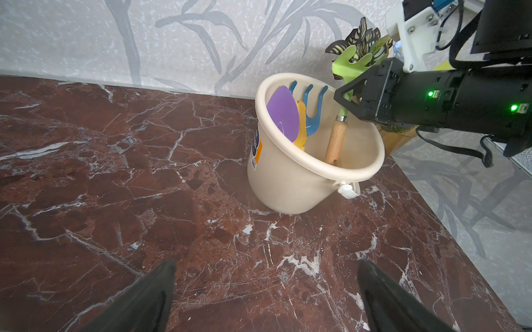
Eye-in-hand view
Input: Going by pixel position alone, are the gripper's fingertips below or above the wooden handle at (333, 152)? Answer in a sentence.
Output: The gripper's fingertips appear below the wooden handle at (333, 152) in the picture.
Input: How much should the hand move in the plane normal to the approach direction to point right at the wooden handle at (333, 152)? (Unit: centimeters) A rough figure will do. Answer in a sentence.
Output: Go 12 cm to the right and 4 cm down.
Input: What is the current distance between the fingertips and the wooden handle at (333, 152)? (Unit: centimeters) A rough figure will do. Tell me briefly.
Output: approx 28 cm
